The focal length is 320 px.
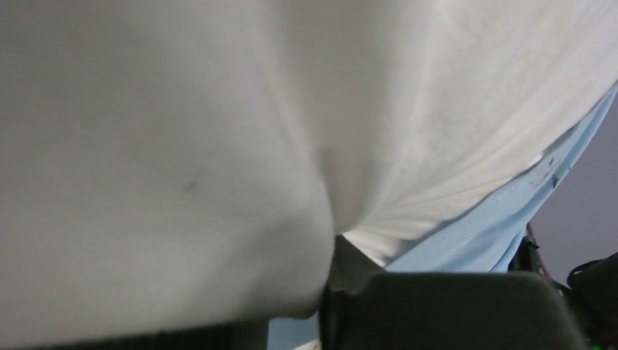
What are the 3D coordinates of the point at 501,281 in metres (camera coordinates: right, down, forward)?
(0.021, 0.011, 0.034)

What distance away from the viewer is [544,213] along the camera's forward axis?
0.627 meters

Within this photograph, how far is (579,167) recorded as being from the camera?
0.572m

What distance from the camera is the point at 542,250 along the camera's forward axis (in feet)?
2.127

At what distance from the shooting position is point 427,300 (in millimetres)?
33

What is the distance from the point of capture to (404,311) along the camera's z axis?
34mm

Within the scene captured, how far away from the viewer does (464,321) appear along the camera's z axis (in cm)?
3.1

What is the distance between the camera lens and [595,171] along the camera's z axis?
0.558 meters

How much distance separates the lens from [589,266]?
35.8cm

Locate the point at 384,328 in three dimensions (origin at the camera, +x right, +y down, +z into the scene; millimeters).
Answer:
(9, 19, 40)

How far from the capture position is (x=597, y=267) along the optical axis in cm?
34.8

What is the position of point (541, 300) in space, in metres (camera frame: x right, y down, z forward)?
(0.024, 0.013, 0.033)

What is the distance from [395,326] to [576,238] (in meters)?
0.765
